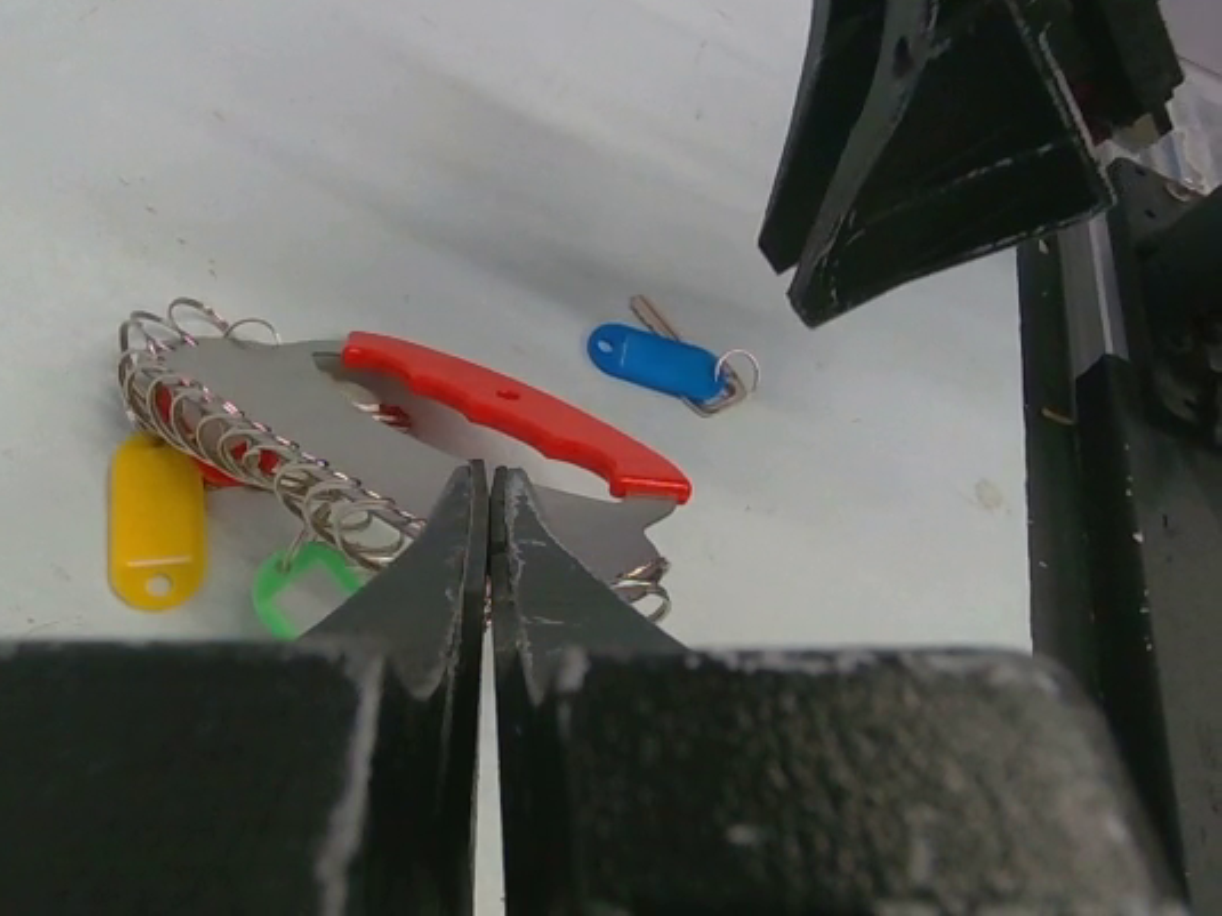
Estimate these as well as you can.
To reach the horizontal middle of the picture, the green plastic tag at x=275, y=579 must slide right.
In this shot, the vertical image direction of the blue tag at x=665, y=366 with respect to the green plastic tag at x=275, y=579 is up.
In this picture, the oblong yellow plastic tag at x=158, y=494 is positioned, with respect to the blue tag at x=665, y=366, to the left.
